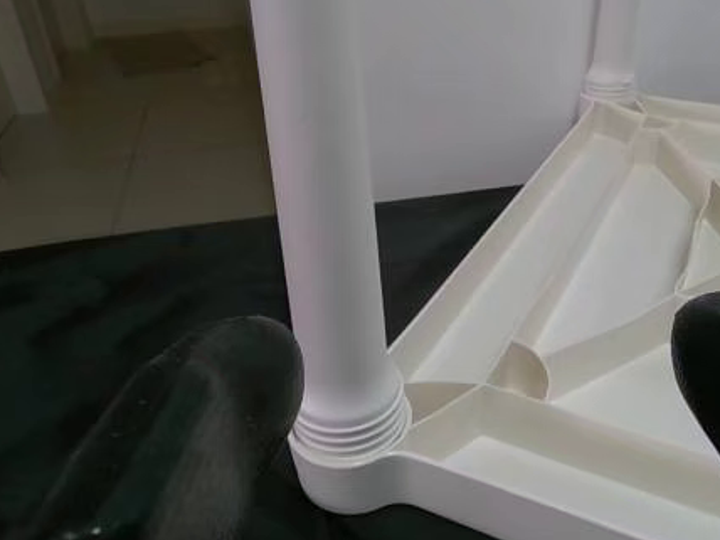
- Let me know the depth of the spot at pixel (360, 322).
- 28.5 cm, roughly.
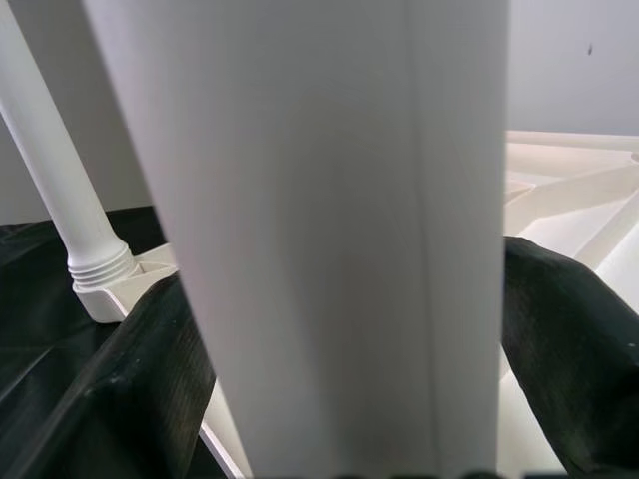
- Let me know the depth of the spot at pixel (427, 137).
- 5.6 cm, roughly.
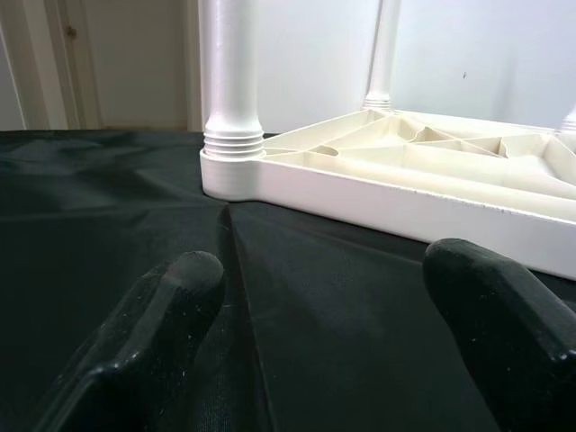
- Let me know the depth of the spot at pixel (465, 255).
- 8.6 cm, roughly.
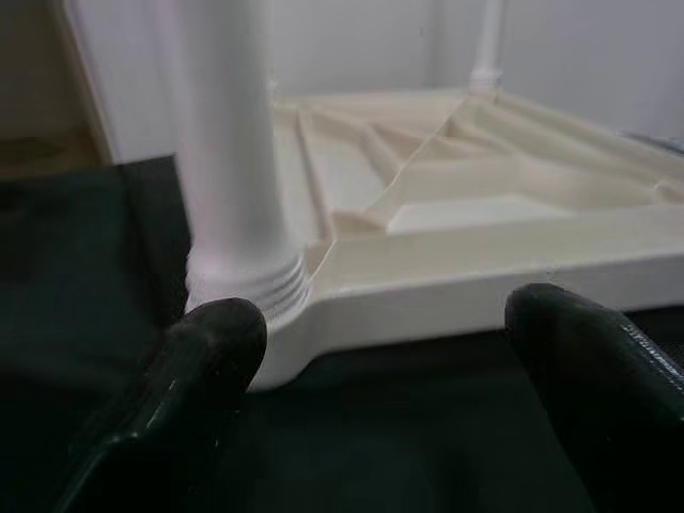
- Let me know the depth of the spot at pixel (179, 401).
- 6.4 cm, roughly.
